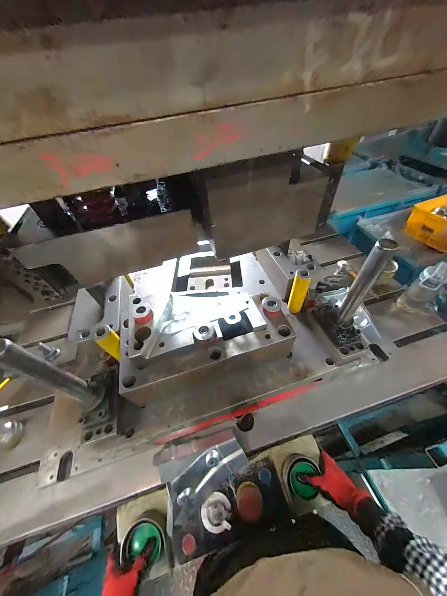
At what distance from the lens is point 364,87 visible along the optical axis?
0.11m

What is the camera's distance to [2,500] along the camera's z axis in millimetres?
484

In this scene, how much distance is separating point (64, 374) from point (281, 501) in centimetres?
53.5

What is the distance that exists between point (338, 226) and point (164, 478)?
2231mm

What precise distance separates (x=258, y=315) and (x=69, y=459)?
23.21 inches

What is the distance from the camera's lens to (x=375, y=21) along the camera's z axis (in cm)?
9.4

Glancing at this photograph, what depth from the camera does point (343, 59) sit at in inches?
3.99

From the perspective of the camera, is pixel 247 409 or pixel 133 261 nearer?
pixel 133 261

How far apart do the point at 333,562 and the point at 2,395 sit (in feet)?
2.78

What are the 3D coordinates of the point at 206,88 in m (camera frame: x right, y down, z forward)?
(-0.008, -0.097, 0.094)

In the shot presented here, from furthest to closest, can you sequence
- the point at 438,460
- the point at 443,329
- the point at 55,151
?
the point at 443,329
the point at 438,460
the point at 55,151

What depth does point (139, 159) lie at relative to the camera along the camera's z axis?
10.6 centimetres

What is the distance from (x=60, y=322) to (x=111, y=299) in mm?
434

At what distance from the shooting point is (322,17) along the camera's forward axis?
90mm

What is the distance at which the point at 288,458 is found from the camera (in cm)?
50.8

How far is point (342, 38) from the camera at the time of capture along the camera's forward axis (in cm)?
9.6

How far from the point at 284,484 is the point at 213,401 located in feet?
0.85

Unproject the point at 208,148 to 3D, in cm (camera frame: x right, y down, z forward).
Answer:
(-0.8, -8.2, 11.3)

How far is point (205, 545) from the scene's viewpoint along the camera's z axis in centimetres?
44.0

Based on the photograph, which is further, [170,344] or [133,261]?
[170,344]

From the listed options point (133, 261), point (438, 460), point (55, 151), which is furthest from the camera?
point (438, 460)

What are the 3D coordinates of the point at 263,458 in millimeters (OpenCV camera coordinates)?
(99, 400, 511)

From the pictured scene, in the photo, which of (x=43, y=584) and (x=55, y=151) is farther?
(x=43, y=584)
